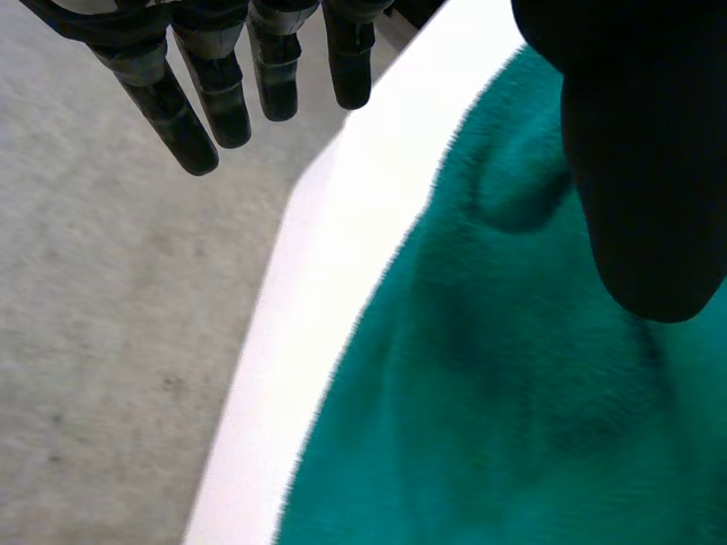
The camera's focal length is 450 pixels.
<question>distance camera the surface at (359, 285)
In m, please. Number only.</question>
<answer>0.413</answer>
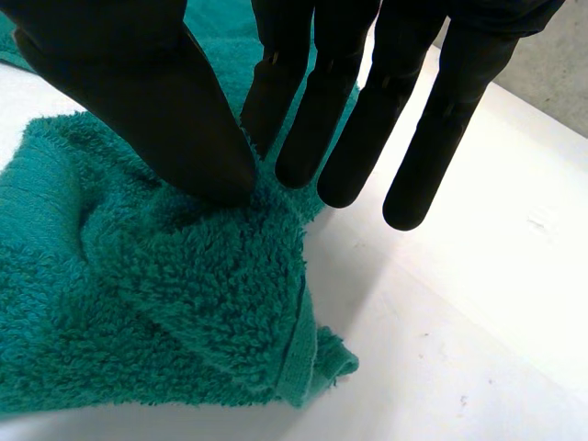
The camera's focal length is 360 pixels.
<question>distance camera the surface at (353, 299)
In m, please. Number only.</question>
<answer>0.194</answer>
